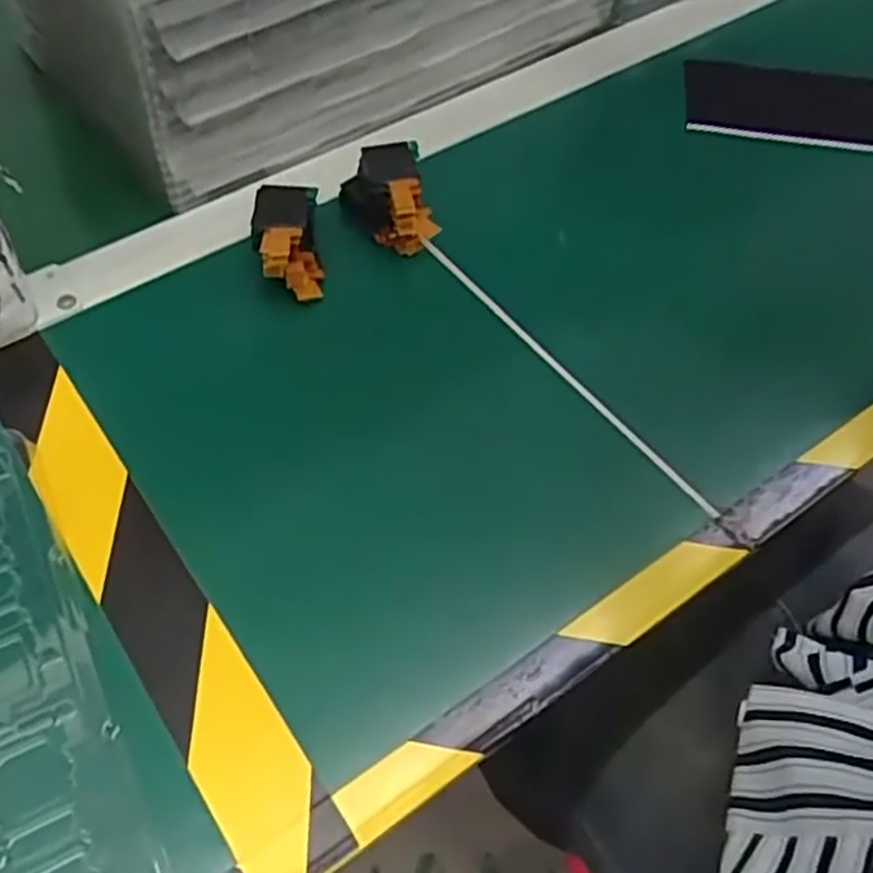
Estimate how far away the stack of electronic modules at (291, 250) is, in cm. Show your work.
Edges: (287, 185), (298, 302)
Physical size ≈ 6.4 cm
Apparent size = √((298 - 287)² + (302 - 185)²) = 118 px
Focal length ≈ 780 px
Distance = focal length · physical size / apparent size = 780 · 6.4 / 118 = 42.3 cm
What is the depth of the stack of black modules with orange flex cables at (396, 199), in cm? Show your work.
Edges: (373, 145), (407, 257)
Physical size ≈ 6.6 cm
Apparent size = √((407 - 373)² + (257 - 145)²) = 117 px
Distance = focal length · physical size / apparent size = 780 · 6.6 / 117 = 44.0 cm
